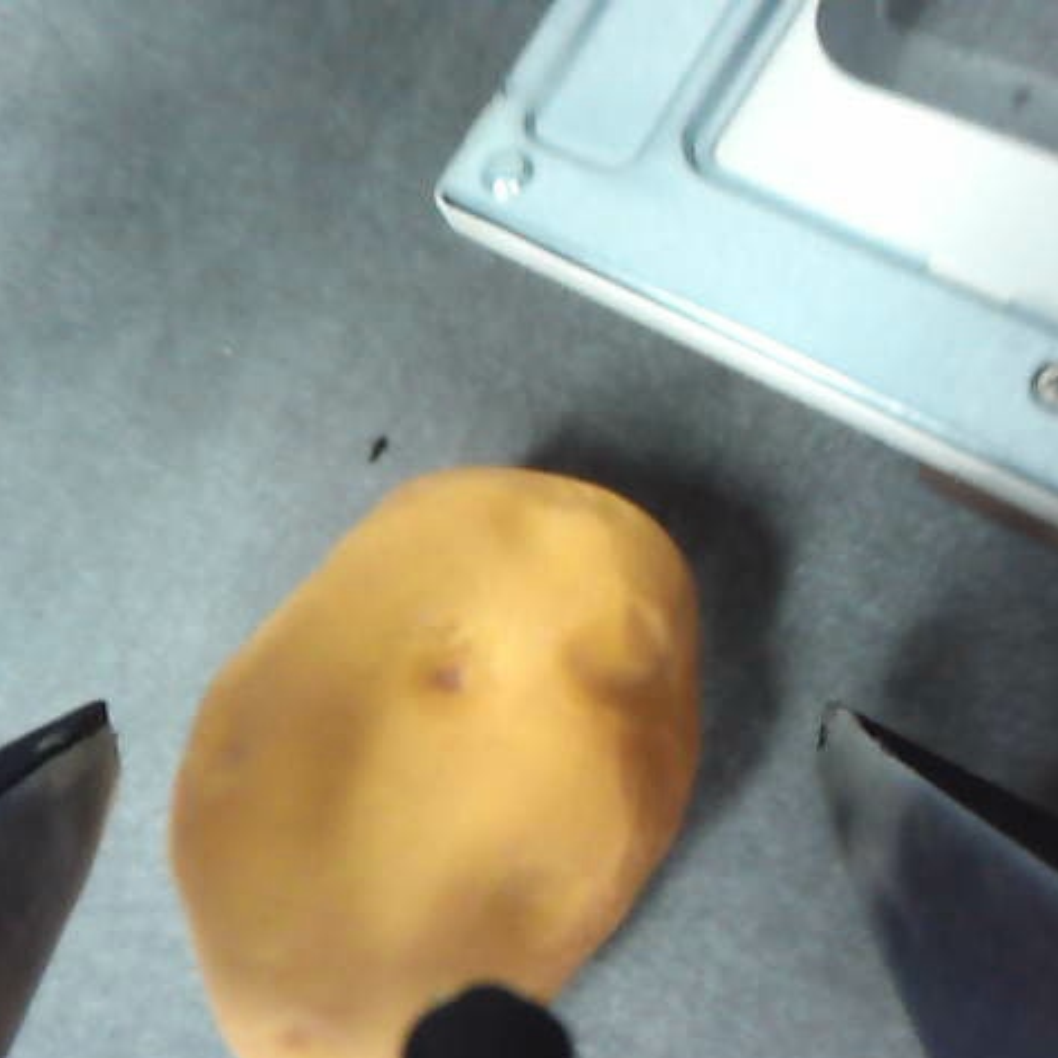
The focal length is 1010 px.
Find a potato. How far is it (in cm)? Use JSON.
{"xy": [437, 777], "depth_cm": 11.2}
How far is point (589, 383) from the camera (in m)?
0.172
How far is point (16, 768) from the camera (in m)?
0.107
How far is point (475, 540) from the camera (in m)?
0.120
